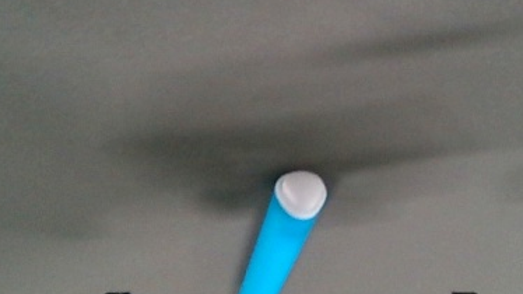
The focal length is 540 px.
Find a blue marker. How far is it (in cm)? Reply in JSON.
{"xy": [299, 192], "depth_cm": 15.2}
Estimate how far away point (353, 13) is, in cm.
11.1
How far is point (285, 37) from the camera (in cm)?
11.5
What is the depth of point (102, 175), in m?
0.15
